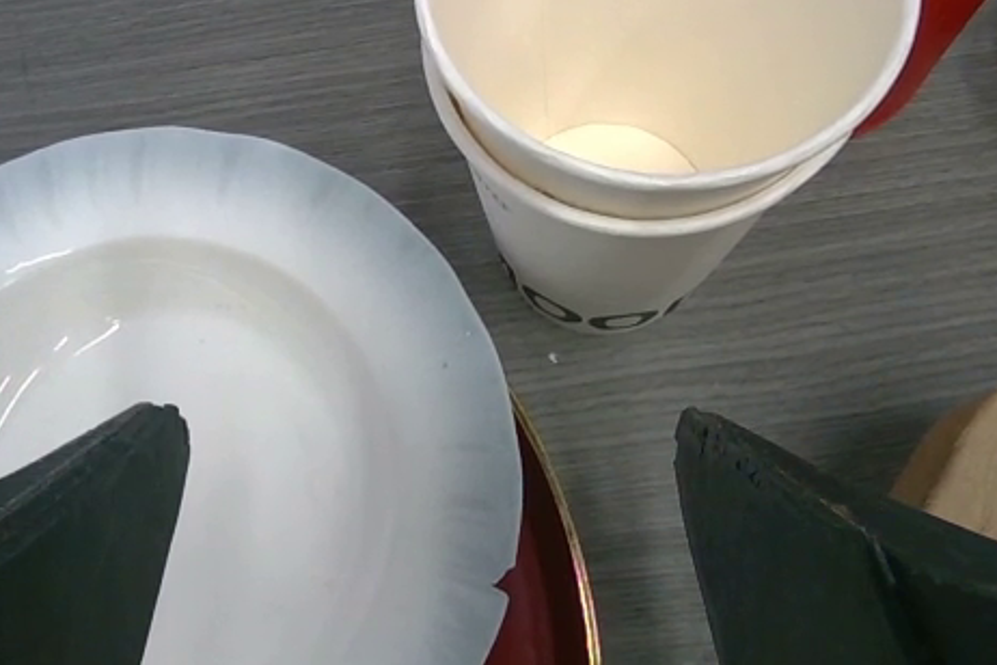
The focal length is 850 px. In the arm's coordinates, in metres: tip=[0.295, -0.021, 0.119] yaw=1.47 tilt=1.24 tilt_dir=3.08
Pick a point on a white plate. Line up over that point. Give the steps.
White plate: pixel (214, 275)
Where the gripper would land: (457, 492)
Gap right in the image ≈ -0.070 m
Gap up in the image ≈ 0.065 m
Image right, in the arm's axes = (cos(yaw), sin(yaw)) = (cos(1.47), sin(1.47)) = (0.101, 0.995)
Image up, in the arm's axes = (-sin(yaw), cos(yaw)) = (-0.995, 0.101)
Move = gap right × image right + gap up × image up = -0.070 × (0.101, 0.995) + 0.065 × (-0.995, 0.101) = (-0.072, -0.063) m
Goal = tip + move = (0.295, -0.021) + (-0.072, -0.063) = (0.223, -0.084) m
Distance to move = √((-0.072)² + (-0.063)²) = 0.096 m
Already lined up (within 0.02 m)? 0.096 ≥ 0.02, so no
